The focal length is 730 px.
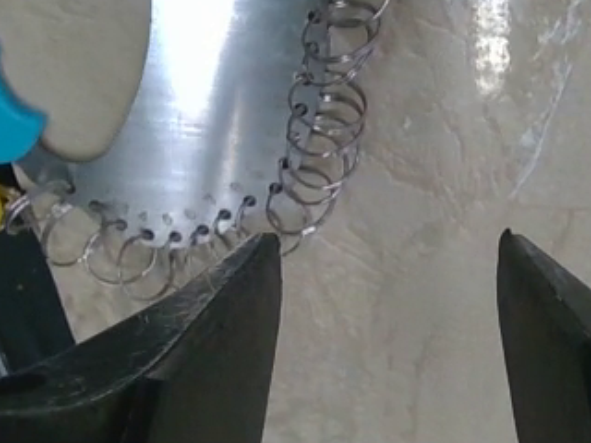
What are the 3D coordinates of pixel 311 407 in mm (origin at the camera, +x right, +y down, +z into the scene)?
(7, 72, 291)

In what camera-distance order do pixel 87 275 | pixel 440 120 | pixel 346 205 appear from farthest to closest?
pixel 87 275 > pixel 346 205 > pixel 440 120

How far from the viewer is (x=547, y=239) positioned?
23.9 cm

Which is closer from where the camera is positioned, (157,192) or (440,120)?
(440,120)

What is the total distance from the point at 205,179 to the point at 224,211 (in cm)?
1.3

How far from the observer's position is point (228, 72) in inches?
8.48

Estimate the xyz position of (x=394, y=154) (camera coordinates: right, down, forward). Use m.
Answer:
(0.031, -0.021, 0.226)

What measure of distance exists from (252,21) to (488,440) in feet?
0.637

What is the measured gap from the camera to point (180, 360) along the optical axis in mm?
86

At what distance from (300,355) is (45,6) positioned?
14.7 cm

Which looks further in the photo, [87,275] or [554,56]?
[87,275]

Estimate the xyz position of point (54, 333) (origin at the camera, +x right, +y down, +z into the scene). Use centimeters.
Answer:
(-8.6, 4.0, 28.1)

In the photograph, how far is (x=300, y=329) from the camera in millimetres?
269

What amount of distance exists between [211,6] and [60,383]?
5.80 inches

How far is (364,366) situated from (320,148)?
0.307 feet

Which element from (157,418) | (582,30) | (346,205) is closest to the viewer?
(157,418)

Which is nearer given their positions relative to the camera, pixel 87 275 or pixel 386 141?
pixel 386 141

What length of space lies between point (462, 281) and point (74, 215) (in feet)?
0.432

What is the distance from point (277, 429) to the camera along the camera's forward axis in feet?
0.982

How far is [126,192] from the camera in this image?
0.794ft

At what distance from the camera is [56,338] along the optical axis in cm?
28.2

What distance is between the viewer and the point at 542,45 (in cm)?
20.1

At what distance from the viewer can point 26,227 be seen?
0.825 feet
